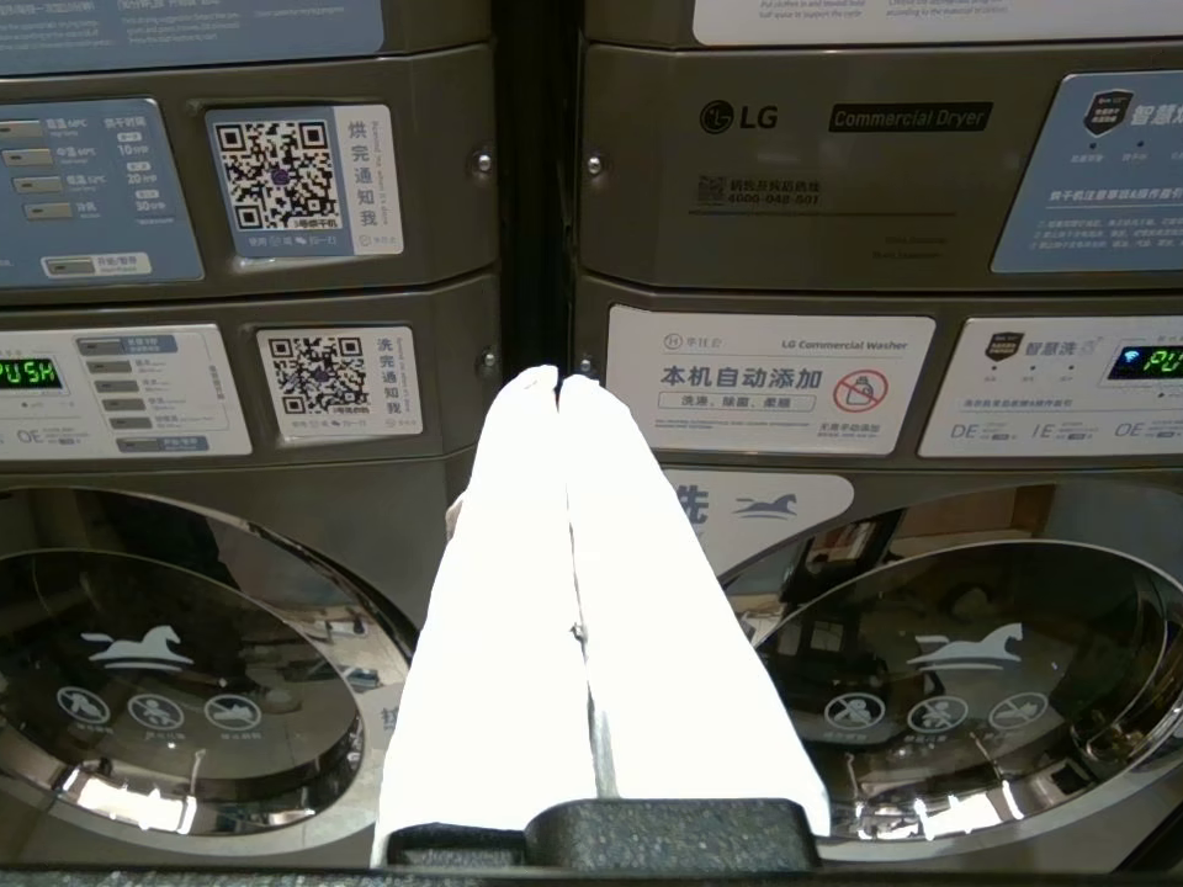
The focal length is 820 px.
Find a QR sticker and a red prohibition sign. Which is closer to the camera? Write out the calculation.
QR sticker: at (276, 155), depth ≈ 45.4 cm
Red prohibition sign: at (861, 386), depth ≈ 52.4 cm
Comparison: 45.4 < 52.4
Closer to the camera: QR sticker
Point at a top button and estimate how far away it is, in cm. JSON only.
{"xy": [8, 127], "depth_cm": 44.2}
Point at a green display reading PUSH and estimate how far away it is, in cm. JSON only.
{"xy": [30, 371], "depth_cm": 54.7}
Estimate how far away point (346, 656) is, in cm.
74.3
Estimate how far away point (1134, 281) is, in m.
0.463
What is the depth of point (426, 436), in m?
0.586
